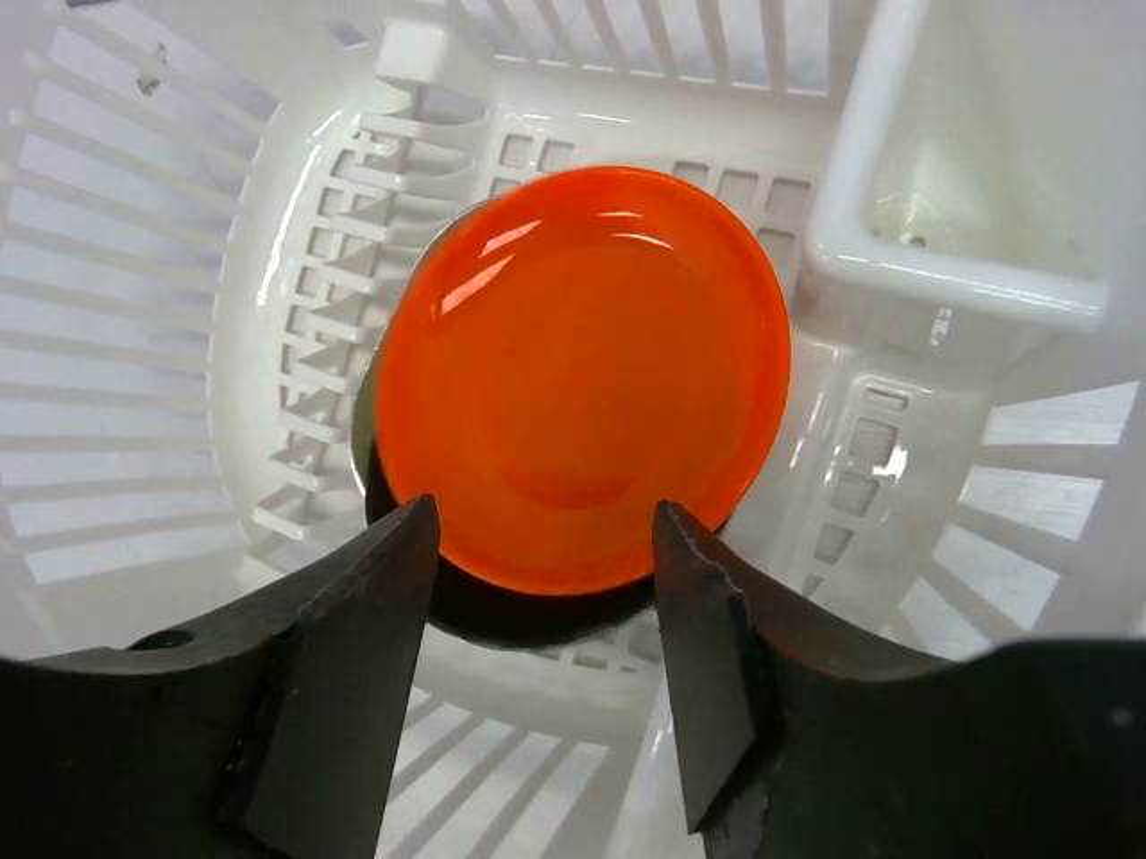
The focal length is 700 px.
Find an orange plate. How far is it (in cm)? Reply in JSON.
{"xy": [586, 349], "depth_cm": 24.2}
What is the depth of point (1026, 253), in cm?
22.7
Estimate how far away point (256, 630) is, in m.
0.08
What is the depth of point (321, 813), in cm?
8.4
